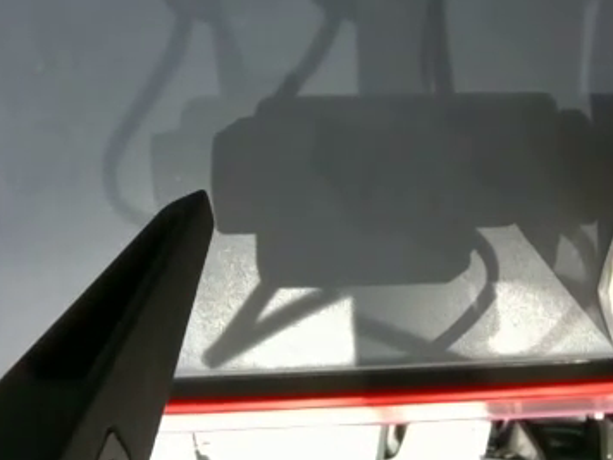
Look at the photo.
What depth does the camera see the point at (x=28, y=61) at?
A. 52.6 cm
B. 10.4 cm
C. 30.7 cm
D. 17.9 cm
D
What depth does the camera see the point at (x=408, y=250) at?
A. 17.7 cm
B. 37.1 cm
A
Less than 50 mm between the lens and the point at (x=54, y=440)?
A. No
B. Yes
A
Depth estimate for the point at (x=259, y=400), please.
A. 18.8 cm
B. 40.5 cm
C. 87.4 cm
A
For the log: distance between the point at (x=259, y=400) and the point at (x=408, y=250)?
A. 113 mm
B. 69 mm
B
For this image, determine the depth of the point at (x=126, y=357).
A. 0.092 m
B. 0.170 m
A
